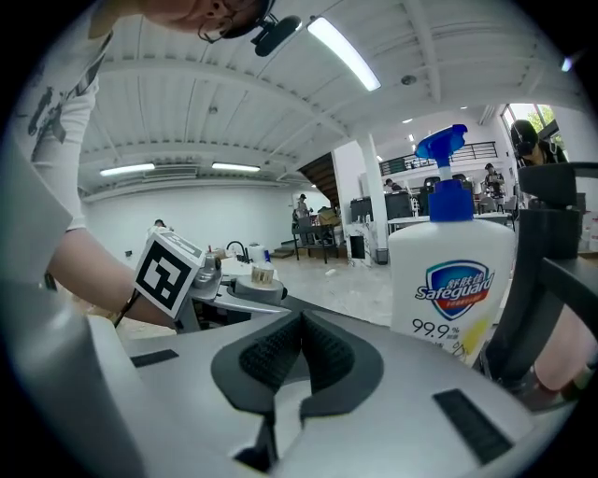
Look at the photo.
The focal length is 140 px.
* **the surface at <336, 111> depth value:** 2.693 meters
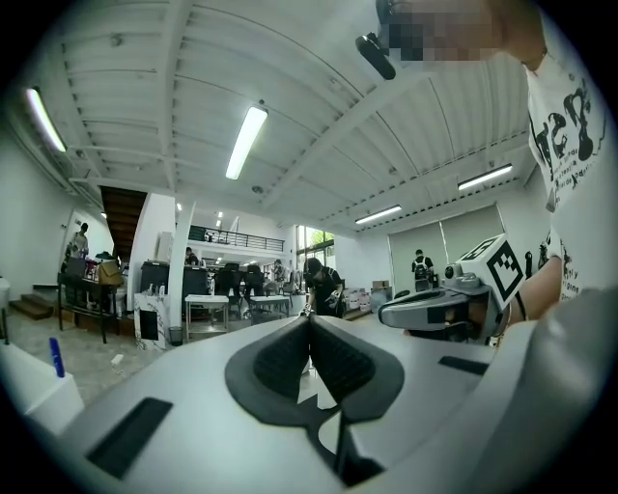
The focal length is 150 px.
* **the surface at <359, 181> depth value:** 3.555 meters
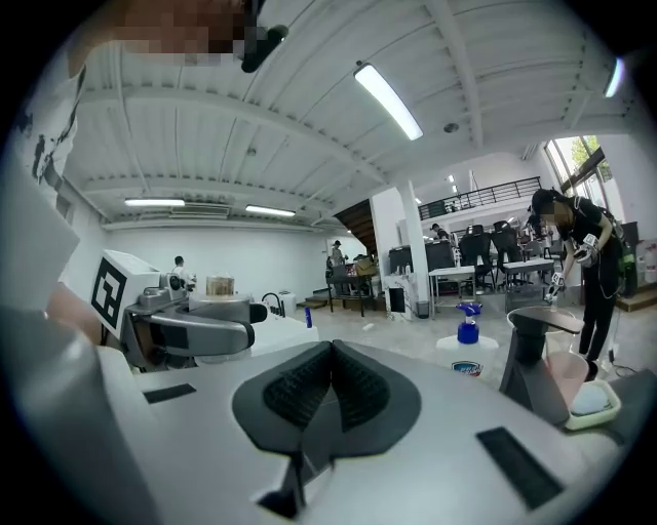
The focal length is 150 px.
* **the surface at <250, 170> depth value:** 3.047 meters
